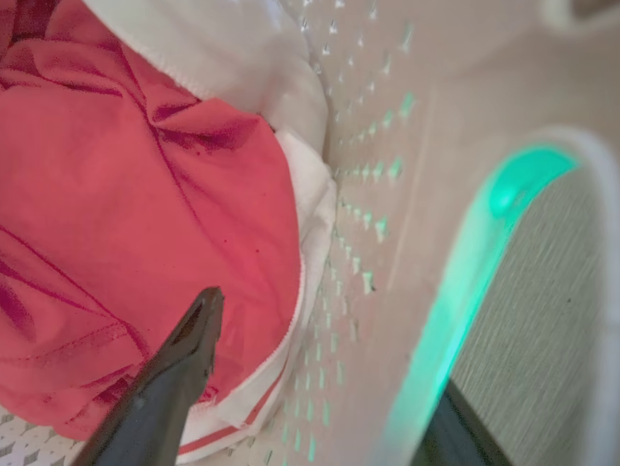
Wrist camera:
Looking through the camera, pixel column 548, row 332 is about 19.2 cm away.
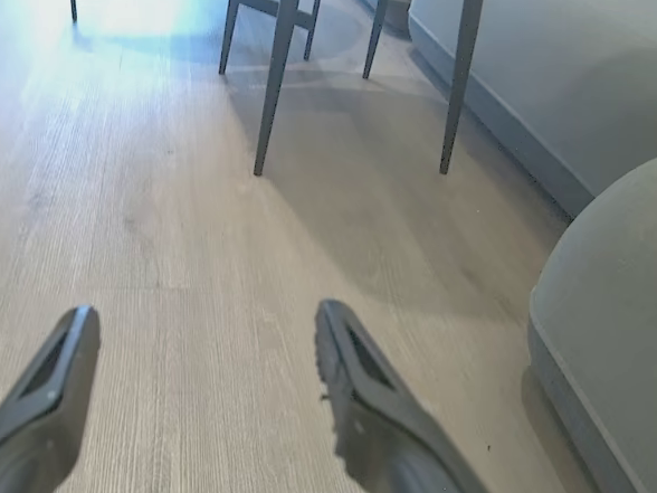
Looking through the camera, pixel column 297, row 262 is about 88.3 cm away.
